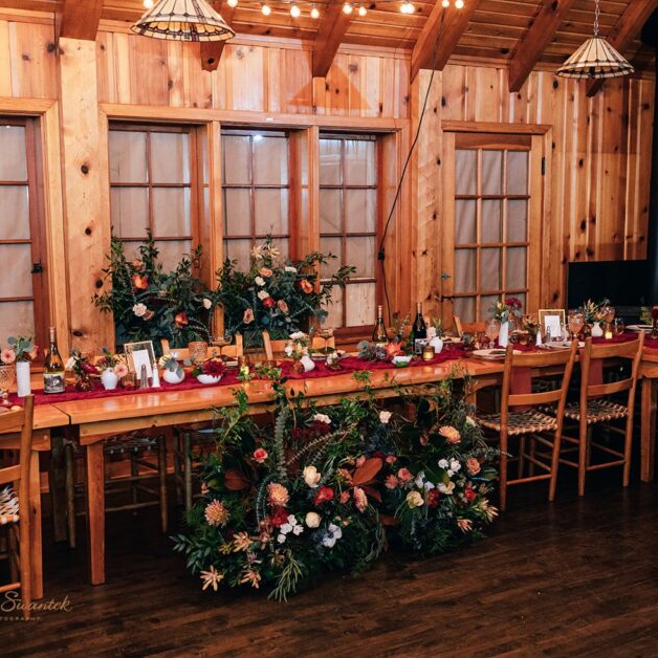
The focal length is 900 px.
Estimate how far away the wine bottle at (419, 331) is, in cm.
557.0
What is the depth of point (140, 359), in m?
4.488
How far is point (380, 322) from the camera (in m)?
5.715
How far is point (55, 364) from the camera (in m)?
4.332
